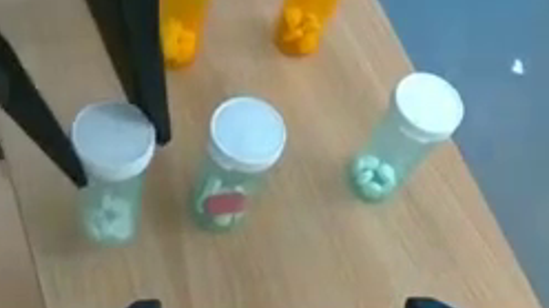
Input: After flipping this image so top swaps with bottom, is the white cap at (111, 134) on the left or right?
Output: left
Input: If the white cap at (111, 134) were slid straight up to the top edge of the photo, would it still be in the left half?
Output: yes
